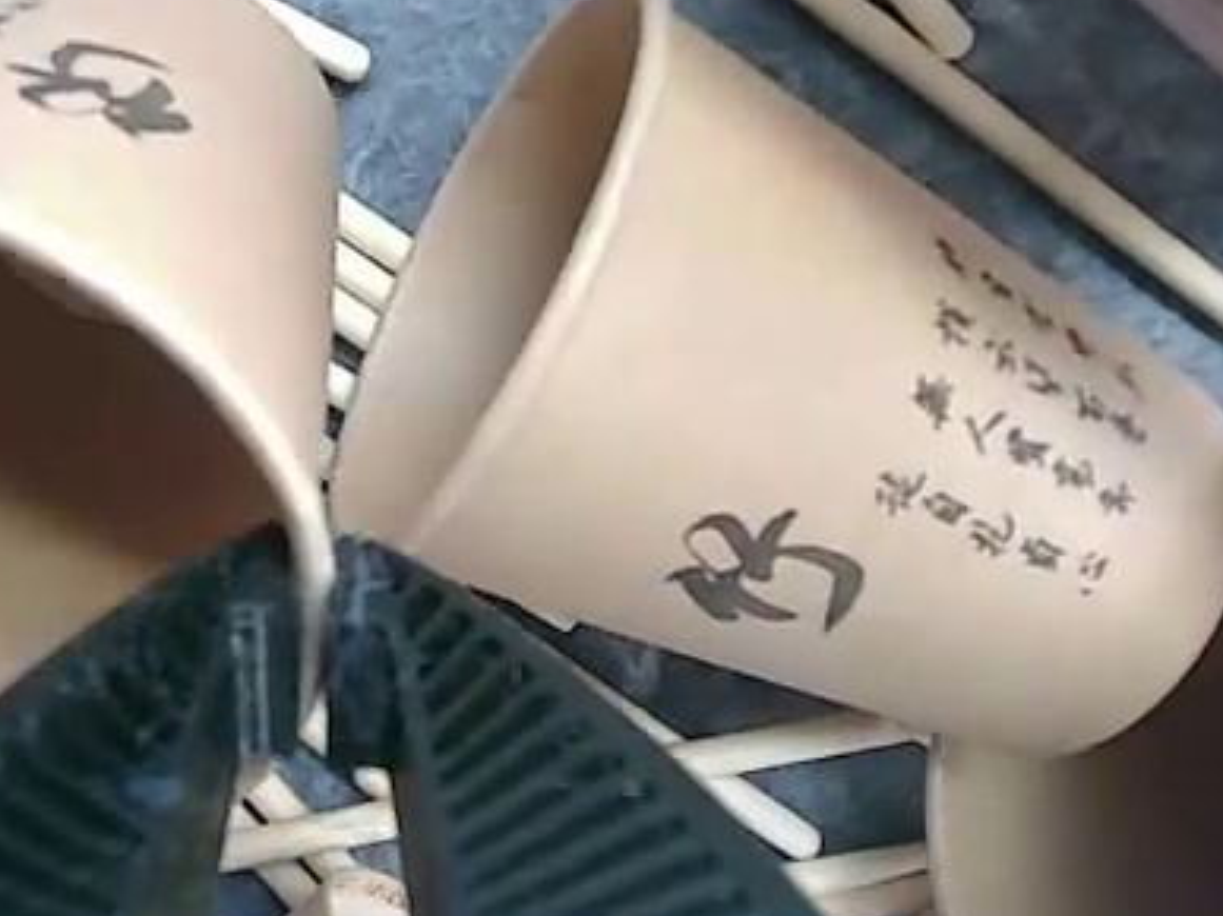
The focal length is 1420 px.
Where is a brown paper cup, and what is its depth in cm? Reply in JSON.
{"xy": [709, 396], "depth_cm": 13.4}
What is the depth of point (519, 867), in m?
0.09
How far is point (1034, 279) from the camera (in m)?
0.16
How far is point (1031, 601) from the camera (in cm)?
14.9
